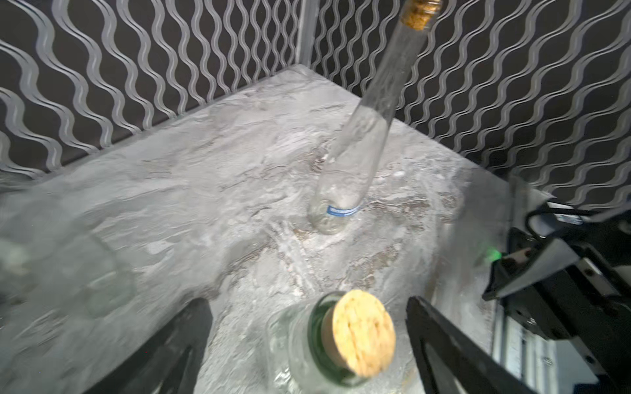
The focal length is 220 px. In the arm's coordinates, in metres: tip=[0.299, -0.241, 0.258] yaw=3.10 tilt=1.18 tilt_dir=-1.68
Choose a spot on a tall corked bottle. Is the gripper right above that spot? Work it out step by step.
Tall corked bottle: at (349, 168)
Going straight down, the gripper lands at: (279, 362)
Error right in the picture ≈ 0.064 m
Error up in the picture ≈ 0.175 m
Picture right, in the arm's axes = (cos(yaw), sin(yaw)) = (cos(3.10), sin(3.10)) = (-0.999, 0.042)
Picture up, in the arm's axes = (-sin(yaw), cos(yaw)) = (-0.042, -0.999)
Move = error right · picture right + error up · picture up = 0.064 · (-0.999, 0.042) + 0.175 · (-0.042, -0.999) = (-0.071, -0.172) m
Goal = tip + move = (0.299, -0.241) + (-0.071, -0.172) = (0.228, -0.413) m
Distance to move = √((-0.071)² + (-0.172)²) = 0.186 m
Lined up (within 0.02 m)? 0.186 ≥ 0.02, so no
